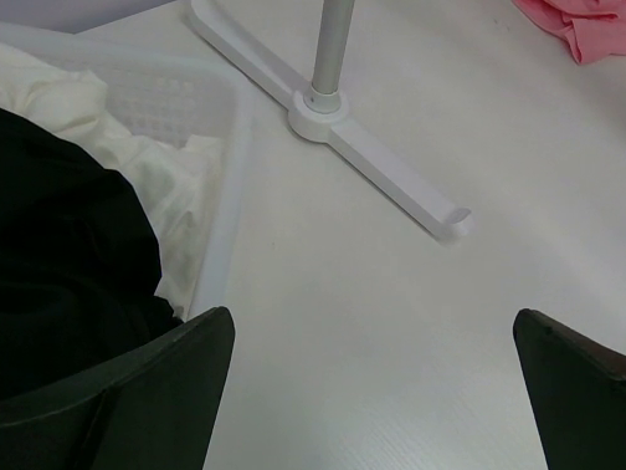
> If this photo were printed and then turned round through a full circle, which side would the translucent basket at pixel (x=167, y=97) be on, left or right?
Left
> Turning the image 90 degrees counterclockwise, in which half would the black garment at pixel (x=71, y=244) land, top or bottom?
Bottom
